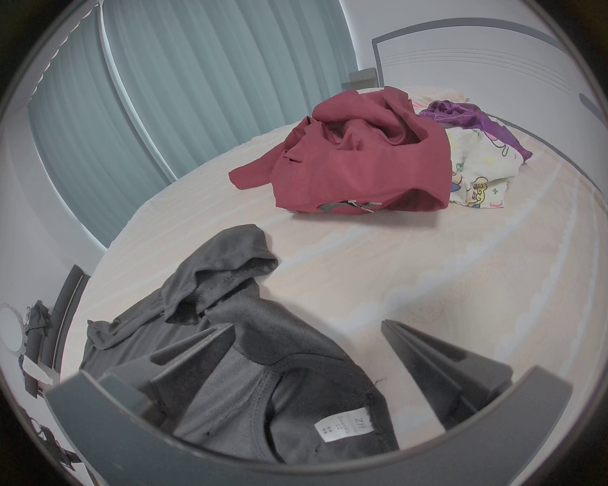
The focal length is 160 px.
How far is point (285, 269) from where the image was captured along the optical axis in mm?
153

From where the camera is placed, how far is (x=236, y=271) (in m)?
0.142

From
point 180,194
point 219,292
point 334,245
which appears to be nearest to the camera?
point 219,292

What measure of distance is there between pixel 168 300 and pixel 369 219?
0.738 ft

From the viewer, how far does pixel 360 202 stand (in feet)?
0.406

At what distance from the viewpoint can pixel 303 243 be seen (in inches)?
6.62

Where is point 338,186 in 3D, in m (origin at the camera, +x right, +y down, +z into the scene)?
(0.027, -0.044, 0.122)

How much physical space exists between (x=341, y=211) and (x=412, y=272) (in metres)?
0.088

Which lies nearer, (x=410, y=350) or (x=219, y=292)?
(x=410, y=350)

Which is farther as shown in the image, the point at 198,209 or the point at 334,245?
the point at 198,209

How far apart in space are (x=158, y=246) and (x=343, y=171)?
39.7 centimetres

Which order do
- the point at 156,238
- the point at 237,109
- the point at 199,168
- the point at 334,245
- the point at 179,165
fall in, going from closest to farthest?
the point at 334,245
the point at 156,238
the point at 199,168
the point at 237,109
the point at 179,165

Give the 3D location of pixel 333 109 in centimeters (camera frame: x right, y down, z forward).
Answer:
(4.7, -20.5, 20.7)

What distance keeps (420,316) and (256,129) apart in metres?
1.455

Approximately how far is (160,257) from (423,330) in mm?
394

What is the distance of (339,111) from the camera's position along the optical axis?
200 millimetres

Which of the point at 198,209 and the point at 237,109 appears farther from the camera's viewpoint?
the point at 237,109

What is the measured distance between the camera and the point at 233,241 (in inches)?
6.31

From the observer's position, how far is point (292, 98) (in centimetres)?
100.3

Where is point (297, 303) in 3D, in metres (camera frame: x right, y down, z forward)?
(-0.004, 0.048, 0.127)

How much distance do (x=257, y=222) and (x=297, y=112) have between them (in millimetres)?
1329

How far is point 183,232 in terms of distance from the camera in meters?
0.287

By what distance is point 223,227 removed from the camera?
240 mm
